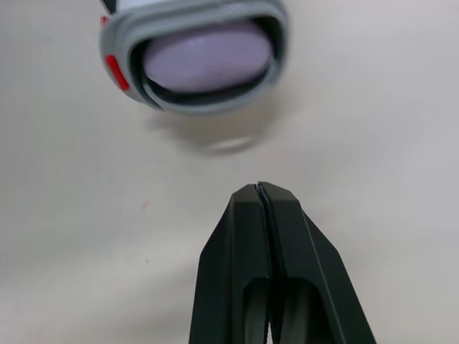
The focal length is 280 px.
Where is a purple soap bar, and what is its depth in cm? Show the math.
Position in the image: (209, 59)
Edges: (202, 28), (214, 90)
Size in pixels = √((214 - 202)² + (90 - 28)²) = 63 px
True size ≈ 2.4 cm
Depth = focal length · true size / size in pixels = 280 · 2.4 / 63 = 10.7 cm
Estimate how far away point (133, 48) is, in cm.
10.4
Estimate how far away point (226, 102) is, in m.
0.121
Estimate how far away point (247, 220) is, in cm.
6.9
